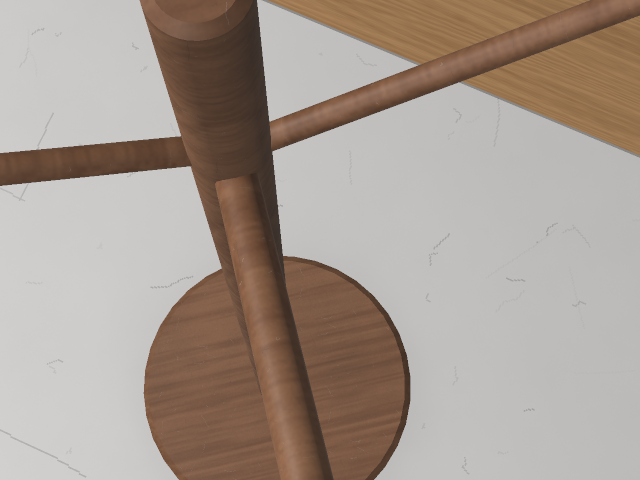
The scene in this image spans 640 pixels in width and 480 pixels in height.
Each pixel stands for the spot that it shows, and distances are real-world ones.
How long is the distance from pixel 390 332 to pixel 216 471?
0.342ft

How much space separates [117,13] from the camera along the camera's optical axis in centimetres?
68.3

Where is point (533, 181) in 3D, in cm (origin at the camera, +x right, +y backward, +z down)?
(10.7, -66.1, -2.9)

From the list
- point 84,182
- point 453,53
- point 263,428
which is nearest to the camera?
point 453,53

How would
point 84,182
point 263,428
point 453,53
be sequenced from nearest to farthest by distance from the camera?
1. point 453,53
2. point 263,428
3. point 84,182

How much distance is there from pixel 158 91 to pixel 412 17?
0.906m

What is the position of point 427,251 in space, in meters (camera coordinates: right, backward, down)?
(0.053, -0.653, 0.006)

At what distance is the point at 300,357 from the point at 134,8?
0.470 metres

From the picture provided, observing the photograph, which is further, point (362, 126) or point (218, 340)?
point (362, 126)

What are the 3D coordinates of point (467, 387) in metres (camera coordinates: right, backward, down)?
(0.071, -0.636, 0.071)

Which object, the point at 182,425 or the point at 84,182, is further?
the point at 84,182

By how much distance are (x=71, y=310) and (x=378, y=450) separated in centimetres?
16.4

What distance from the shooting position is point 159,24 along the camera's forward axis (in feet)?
0.644

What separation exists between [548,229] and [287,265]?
5.17 inches

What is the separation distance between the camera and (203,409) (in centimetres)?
61.9

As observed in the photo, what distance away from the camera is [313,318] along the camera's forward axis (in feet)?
2.067

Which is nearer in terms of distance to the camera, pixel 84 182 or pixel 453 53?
pixel 453 53

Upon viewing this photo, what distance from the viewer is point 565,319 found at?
0.645m

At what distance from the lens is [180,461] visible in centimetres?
61.3

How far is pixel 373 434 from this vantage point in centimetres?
61.7

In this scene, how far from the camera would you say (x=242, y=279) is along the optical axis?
9.99 inches

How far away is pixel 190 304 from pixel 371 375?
0.303ft

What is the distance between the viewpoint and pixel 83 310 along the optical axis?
0.645m
